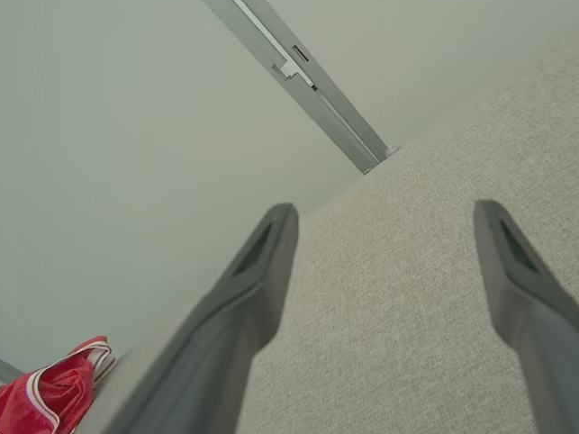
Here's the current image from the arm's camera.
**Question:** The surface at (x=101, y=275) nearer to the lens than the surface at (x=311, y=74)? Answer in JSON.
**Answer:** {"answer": false}

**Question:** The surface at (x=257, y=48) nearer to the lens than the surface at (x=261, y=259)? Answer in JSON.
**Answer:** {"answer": false}

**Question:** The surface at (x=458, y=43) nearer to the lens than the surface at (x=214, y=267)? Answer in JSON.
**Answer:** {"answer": true}

